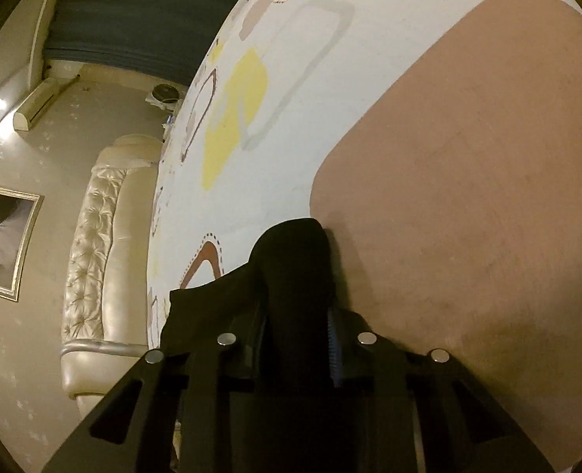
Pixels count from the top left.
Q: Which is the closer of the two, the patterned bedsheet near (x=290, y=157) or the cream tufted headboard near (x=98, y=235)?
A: The patterned bedsheet.
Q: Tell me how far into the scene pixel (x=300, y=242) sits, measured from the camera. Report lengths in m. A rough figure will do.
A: 0.11 meters.
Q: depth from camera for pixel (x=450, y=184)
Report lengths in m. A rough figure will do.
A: 0.06 meters.
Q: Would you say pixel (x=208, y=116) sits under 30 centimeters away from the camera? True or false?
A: False.
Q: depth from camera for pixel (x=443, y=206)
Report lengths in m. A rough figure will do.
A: 0.06 meters.
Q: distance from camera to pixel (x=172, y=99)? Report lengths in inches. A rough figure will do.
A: 81 inches.
